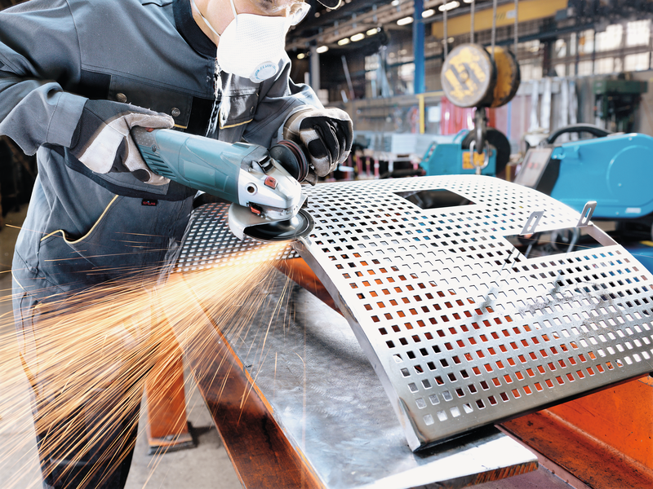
### What's the camera's distance to the work glove at column 115, row 138 in inches?
32.8

### Quick check: width of the angle grinder in inches?
4.8

### For a two-finger grasp, how wide is the workbench leg at column 166, row 401 in inches?
3.9

### Would you mind estimating how wide the work glove at column 115, row 138 is in inches?
4.1

